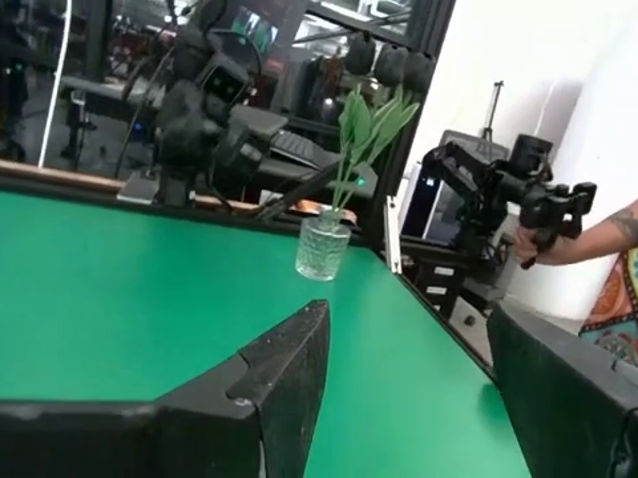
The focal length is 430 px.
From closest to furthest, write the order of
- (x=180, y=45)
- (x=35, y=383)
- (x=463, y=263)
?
1. (x=35, y=383)
2. (x=180, y=45)
3. (x=463, y=263)

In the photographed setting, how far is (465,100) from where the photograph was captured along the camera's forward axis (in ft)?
10.99

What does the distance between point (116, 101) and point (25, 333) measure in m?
0.83

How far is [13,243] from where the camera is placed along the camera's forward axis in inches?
20.86

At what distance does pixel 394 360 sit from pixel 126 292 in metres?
0.30

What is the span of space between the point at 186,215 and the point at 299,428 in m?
0.71

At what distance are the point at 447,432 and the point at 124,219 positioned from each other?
21.62 inches

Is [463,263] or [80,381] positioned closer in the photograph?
[80,381]

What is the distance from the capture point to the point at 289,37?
153.0cm

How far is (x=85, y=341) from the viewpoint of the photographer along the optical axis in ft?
1.28

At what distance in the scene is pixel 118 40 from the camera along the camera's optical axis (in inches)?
43.98

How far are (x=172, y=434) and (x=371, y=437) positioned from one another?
0.36 meters

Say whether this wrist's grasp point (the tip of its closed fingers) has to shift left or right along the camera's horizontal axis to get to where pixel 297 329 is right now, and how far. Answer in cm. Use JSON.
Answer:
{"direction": "left", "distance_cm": 2.4}

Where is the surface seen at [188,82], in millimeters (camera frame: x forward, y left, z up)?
(583, 170, 204)

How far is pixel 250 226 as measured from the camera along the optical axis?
786 millimetres

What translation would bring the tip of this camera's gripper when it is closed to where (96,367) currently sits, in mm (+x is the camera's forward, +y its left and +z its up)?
(255, 199, -84)

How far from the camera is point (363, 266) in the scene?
75.8 cm

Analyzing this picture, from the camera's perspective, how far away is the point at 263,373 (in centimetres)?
6.6

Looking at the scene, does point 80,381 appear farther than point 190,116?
No

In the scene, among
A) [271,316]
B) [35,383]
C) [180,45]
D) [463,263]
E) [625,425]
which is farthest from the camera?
[463,263]

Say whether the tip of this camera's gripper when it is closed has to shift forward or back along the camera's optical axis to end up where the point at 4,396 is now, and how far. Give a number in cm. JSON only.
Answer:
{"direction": "forward", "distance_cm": 20.8}

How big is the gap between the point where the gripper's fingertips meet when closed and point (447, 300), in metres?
0.91

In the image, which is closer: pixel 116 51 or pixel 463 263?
pixel 463 263

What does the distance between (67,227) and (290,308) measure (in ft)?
1.06

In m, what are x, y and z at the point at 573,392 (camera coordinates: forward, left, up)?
(0.061, -0.039, -0.023)

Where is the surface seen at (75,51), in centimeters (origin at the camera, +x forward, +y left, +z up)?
(107.7, 57.5, 44.6)

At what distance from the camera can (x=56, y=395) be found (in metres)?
0.33
